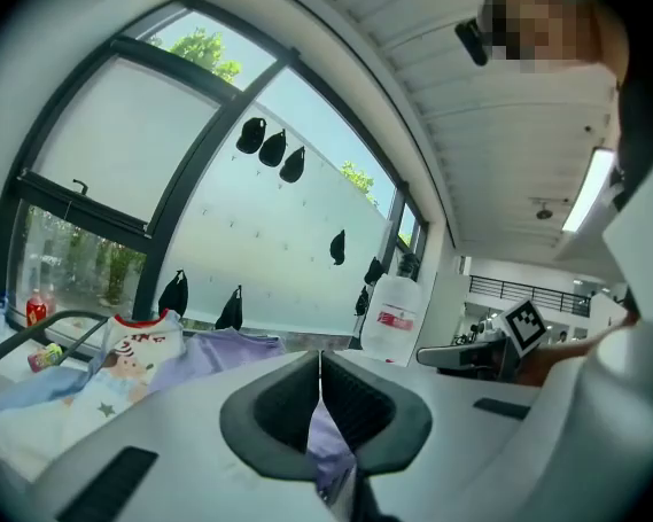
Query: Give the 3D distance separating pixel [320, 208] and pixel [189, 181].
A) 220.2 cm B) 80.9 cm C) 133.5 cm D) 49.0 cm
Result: B
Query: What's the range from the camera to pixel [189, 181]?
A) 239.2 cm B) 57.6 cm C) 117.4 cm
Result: B
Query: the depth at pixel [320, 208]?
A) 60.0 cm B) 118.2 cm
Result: B
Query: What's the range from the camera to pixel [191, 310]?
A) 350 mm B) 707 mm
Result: B
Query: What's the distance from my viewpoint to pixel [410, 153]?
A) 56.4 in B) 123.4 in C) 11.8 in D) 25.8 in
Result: A
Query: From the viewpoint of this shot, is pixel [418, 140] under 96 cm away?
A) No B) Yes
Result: A
